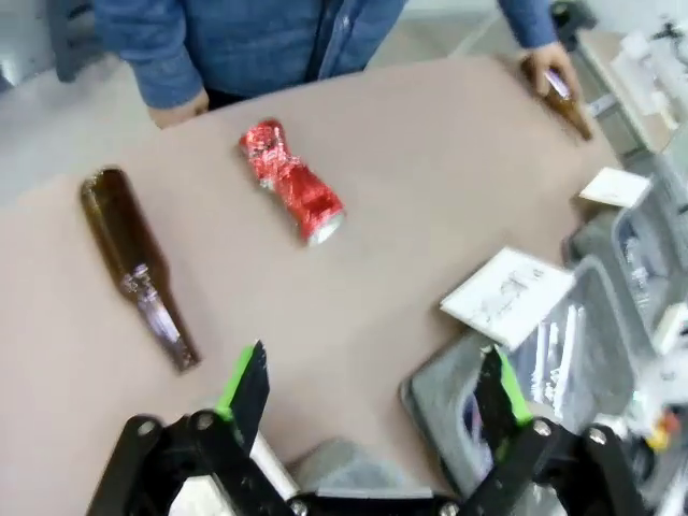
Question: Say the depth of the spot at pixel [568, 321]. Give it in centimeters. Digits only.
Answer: 45

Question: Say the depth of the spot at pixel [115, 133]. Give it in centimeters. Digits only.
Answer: 117

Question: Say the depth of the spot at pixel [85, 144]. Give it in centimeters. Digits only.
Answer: 112

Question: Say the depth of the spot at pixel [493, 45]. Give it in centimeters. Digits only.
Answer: 181

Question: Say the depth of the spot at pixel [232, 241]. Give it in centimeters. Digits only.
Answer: 38

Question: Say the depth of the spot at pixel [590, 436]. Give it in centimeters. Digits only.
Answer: 9

